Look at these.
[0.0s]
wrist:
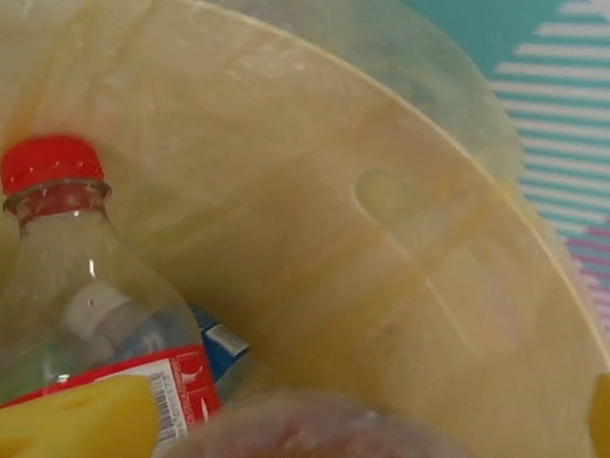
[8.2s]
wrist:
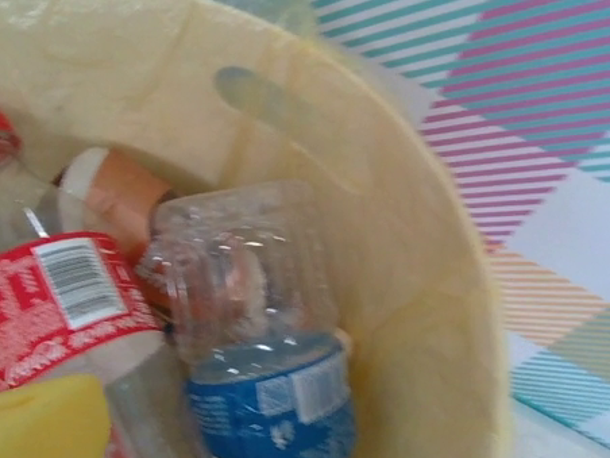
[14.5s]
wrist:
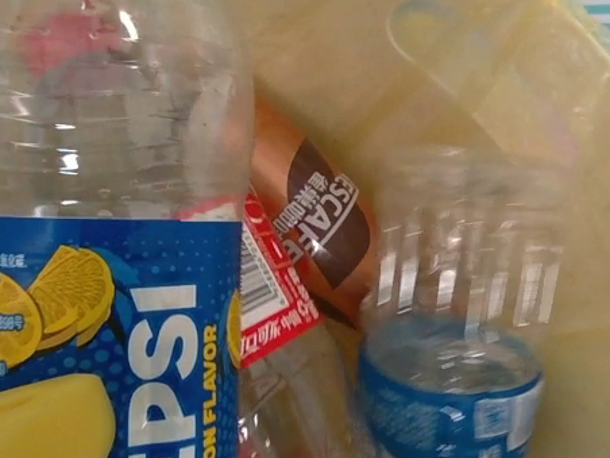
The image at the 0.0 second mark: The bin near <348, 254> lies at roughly 229 millimetres from the camera.
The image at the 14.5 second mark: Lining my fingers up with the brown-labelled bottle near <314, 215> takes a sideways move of 20 millimetres to the left.
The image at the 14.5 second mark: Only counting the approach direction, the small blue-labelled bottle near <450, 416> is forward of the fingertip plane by 45 millimetres.
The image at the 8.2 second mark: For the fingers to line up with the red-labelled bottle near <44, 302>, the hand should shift 110 millimetres to the left.
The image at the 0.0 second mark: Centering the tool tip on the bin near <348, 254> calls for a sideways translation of 8 millimetres to the left.
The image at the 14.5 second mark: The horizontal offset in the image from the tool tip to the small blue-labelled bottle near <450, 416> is 24 millimetres to the right.
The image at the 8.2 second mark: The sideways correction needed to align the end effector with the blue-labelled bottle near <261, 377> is 41 millimetres to the left.
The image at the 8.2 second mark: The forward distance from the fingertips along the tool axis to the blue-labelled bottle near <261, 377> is 82 millimetres.
